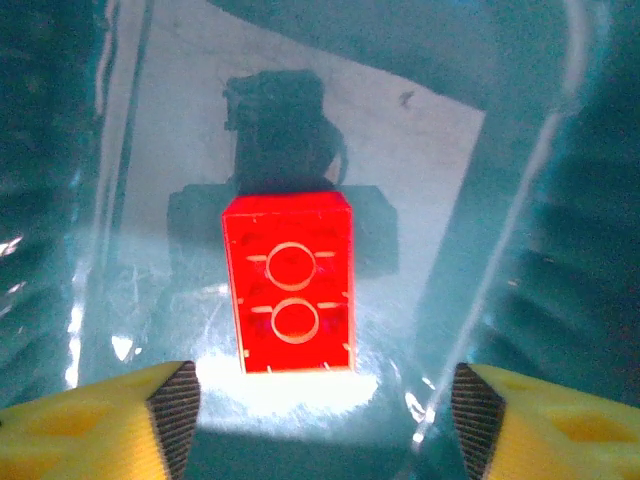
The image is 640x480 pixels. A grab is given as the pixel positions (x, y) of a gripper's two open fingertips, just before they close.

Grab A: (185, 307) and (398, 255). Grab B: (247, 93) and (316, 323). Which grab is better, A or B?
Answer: A

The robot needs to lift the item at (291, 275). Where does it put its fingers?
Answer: [[197, 277], [378, 266]]

